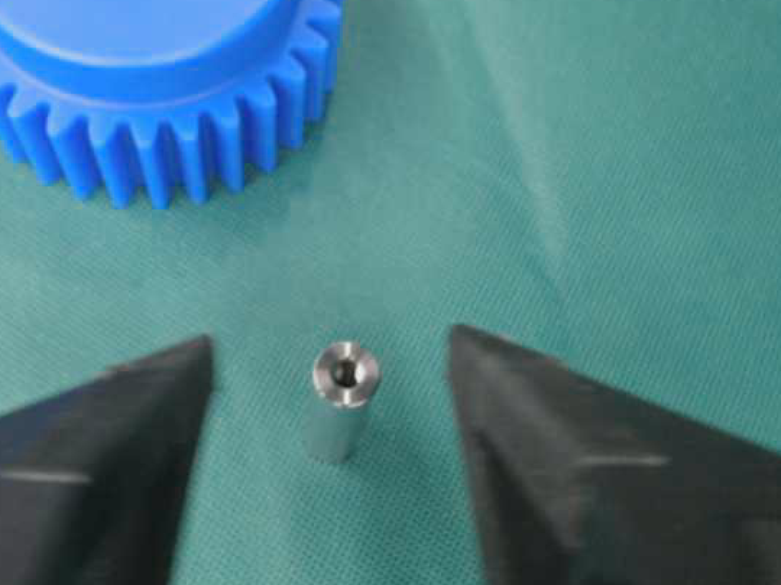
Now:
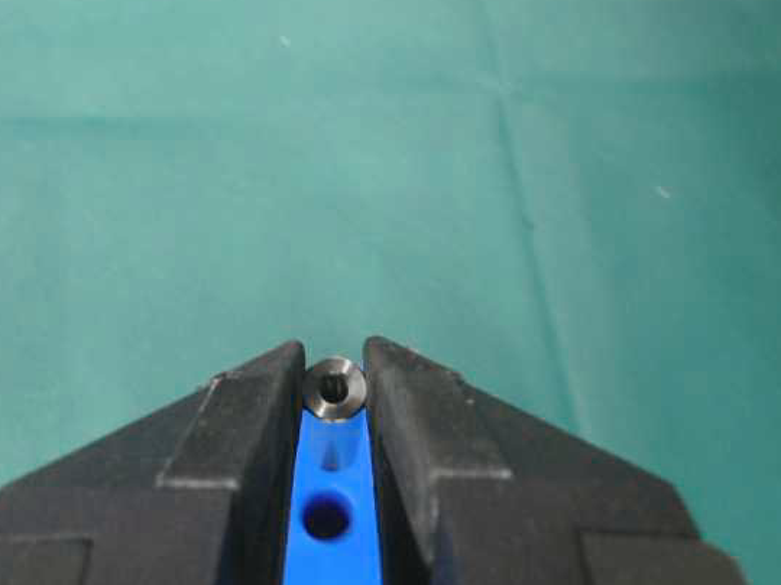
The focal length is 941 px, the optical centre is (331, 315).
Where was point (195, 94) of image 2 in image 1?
out of view
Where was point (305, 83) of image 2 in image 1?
out of view
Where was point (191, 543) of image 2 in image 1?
on the gripper
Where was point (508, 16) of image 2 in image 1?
out of view
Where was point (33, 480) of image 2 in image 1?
on the gripper
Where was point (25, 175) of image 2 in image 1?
out of view
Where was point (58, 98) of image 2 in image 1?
out of view
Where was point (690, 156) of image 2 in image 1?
out of view
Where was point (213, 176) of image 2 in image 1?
out of view
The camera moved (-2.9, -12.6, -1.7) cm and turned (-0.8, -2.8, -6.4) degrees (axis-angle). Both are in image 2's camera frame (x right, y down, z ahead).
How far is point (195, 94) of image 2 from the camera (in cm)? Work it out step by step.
In image 1: out of view, so can't triangulate
Estimated depth: about 30.1 cm
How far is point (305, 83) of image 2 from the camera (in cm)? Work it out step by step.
In image 1: out of view, so can't triangulate
Estimated depth: about 30.3 cm
